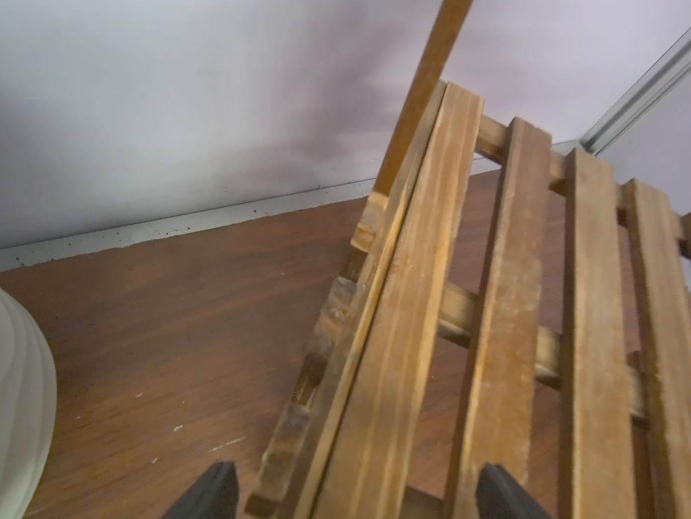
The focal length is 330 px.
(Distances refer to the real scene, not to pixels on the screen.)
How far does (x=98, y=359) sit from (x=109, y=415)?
0.035 metres

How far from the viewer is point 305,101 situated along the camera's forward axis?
0.851ft

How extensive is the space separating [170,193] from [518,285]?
10.08 inches

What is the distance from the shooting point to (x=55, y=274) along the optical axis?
23.6cm

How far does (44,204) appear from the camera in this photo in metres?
0.233

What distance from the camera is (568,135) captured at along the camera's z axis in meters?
0.491

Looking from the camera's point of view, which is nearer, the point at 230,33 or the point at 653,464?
the point at 653,464

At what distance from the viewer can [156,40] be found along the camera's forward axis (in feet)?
0.620

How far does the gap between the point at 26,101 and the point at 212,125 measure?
0.094 metres

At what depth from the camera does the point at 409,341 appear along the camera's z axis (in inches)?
4.27

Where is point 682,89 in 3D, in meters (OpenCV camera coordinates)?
(0.433, -0.204, 0.430)

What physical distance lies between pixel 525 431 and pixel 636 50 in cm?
48.0

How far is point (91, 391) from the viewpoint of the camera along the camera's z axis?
0.212m

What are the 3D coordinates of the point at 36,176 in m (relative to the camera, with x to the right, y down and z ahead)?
(-0.192, -0.048, 0.217)

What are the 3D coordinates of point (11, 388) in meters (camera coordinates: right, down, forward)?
(-0.144, 0.052, 0.145)

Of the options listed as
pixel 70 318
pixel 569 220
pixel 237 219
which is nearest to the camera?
pixel 569 220

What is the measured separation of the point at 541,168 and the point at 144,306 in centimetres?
26.5

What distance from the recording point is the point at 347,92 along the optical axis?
0.268 meters

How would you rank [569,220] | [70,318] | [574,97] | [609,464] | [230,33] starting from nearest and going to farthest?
[609,464], [569,220], [230,33], [70,318], [574,97]

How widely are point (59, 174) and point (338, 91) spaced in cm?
19.5

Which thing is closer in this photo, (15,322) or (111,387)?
(15,322)

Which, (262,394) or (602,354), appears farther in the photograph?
(262,394)

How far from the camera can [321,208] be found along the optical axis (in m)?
0.318
